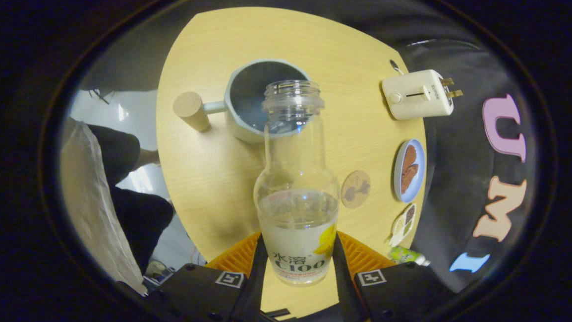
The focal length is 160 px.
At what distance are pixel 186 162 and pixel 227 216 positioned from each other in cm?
12.0

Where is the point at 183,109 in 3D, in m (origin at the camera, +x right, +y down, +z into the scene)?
(-0.090, -0.052, 0.114)

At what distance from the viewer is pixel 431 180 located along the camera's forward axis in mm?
575

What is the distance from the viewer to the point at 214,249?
0.778ft

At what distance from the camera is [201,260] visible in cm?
96.5

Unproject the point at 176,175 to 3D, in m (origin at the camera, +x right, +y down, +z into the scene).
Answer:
(-0.175, 0.022, 0.215)

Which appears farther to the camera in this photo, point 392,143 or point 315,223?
point 392,143

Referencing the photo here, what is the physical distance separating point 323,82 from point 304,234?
1.022 feet

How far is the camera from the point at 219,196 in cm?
23.8

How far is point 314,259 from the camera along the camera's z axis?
0.325 feet

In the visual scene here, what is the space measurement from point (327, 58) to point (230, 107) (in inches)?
11.51

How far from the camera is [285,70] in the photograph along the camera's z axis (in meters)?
0.158

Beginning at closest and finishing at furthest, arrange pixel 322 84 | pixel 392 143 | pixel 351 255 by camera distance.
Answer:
pixel 351 255, pixel 322 84, pixel 392 143

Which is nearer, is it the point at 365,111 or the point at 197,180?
the point at 197,180

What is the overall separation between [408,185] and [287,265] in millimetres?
476

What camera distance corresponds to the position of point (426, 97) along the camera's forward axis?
23.4 cm

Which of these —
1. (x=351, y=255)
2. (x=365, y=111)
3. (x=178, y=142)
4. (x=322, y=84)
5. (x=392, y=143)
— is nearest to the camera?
(x=351, y=255)

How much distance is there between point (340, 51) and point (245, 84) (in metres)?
0.291

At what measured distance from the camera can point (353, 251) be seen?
96 millimetres

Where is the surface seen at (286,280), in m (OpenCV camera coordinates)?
(-0.003, 0.127, 0.112)

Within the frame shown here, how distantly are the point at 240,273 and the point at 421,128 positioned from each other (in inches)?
27.23

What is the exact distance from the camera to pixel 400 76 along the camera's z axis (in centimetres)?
29.2

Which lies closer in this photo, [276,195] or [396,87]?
[276,195]
